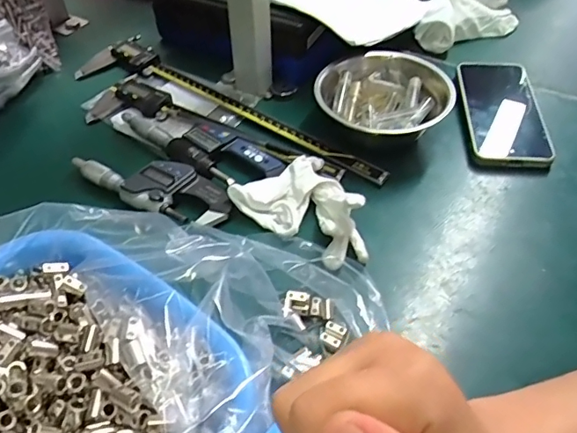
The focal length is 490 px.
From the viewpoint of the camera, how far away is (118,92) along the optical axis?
535 millimetres

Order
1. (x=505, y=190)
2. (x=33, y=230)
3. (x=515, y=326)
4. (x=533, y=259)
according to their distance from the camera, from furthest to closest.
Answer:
(x=505, y=190) → (x=533, y=259) → (x=515, y=326) → (x=33, y=230)

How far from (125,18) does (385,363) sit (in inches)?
26.03

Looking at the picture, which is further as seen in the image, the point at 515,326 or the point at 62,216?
the point at 515,326

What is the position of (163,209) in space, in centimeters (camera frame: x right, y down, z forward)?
(-10.6, -0.6, 41.4)

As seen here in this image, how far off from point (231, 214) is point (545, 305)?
25.7 centimetres

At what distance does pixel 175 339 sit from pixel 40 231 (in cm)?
12.1

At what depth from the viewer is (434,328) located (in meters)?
0.350

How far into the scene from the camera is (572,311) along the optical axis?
36.4 cm

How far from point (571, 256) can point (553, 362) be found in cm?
10.0

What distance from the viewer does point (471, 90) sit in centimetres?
50.9

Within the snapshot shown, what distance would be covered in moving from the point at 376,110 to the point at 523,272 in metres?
0.200

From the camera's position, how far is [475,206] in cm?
43.0

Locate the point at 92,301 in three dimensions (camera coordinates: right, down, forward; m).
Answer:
(-0.114, 0.049, 0.284)

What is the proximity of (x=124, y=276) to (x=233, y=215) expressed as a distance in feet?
0.446

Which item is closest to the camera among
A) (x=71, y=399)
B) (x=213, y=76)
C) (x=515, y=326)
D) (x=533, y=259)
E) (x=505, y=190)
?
(x=71, y=399)

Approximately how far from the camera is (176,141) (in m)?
0.467

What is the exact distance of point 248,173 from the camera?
0.453 m

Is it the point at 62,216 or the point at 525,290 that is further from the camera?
the point at 525,290

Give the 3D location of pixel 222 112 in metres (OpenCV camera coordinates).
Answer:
(-0.070, -0.111, 0.522)

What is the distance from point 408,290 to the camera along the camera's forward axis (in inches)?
14.47

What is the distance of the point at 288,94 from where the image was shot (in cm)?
54.1

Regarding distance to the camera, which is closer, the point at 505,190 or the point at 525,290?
the point at 525,290
